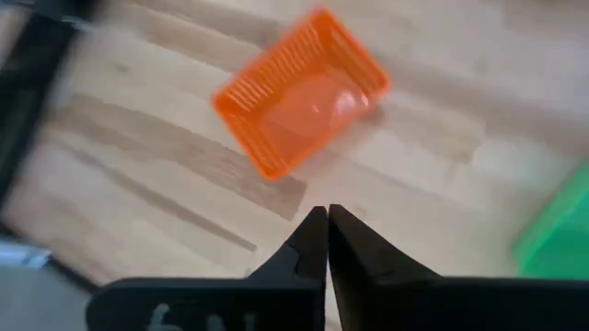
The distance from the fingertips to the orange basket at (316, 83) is 27.2 cm.
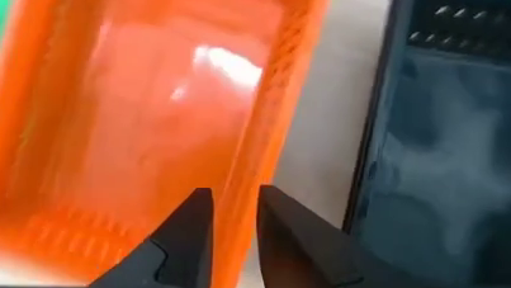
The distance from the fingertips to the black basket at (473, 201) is 18.3 cm.
